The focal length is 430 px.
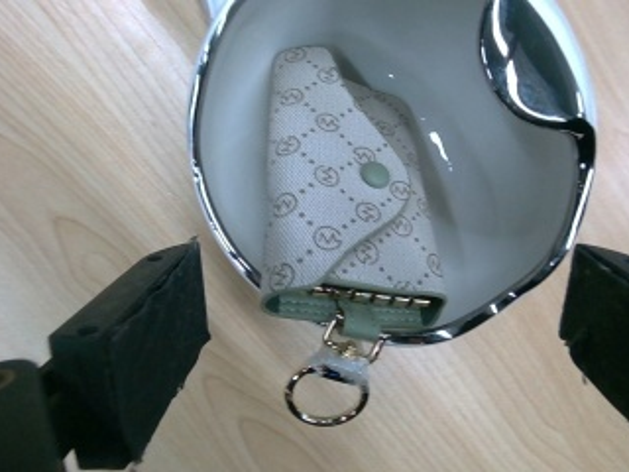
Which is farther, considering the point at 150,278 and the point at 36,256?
the point at 36,256

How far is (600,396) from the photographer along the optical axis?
256 mm

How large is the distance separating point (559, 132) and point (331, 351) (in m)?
0.10

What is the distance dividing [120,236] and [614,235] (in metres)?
0.28

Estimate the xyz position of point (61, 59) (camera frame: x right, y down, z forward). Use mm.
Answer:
(-110, -77, 194)

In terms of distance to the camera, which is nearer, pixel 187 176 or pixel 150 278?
pixel 150 278

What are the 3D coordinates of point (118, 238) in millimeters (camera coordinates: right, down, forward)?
(-88, 1, 200)

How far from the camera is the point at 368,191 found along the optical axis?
143mm

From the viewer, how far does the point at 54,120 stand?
194mm

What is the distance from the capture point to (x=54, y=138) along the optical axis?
19.4cm

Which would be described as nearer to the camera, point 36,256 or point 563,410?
point 36,256

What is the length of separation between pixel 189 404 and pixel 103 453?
15.0 cm

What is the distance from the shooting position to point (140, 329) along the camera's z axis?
7.0 centimetres

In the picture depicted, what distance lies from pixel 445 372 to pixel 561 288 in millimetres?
90

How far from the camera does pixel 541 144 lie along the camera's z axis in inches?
5.33

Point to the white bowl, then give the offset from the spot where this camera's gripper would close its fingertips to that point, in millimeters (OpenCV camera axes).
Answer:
(521, 177), offset (58, -27, 37)

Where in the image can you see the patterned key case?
(343,197)

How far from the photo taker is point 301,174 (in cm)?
13.9

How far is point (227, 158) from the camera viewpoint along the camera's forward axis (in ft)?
0.51
